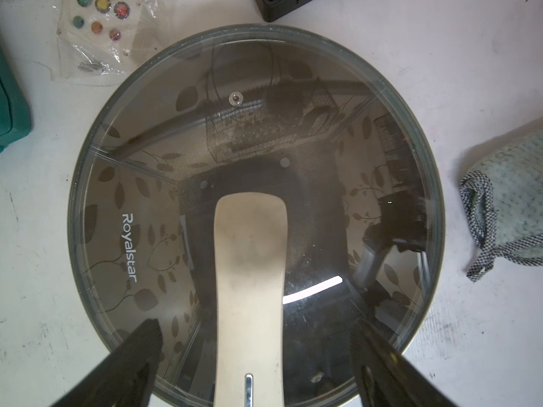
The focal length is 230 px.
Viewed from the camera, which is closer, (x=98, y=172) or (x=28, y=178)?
(x=98, y=172)

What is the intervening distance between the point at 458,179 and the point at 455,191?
0.046 feet

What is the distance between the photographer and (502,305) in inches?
11.97

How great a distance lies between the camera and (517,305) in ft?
1.000

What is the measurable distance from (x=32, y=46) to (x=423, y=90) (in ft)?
1.568

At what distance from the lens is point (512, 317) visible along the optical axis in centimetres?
30.6

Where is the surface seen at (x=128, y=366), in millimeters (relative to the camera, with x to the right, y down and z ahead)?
(-45, 48, 69)

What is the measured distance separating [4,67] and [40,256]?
21.7 cm

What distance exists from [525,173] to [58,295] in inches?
23.35

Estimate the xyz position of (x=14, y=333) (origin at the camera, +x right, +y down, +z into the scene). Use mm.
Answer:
(-342, 162, 278)

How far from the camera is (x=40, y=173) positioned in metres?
0.267

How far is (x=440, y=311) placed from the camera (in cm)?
30.1

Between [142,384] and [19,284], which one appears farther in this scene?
[19,284]

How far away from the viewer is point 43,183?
0.268 metres

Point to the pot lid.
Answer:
(283, 141)

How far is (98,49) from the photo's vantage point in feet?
0.755

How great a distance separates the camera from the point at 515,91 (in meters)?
0.287

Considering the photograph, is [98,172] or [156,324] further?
[98,172]
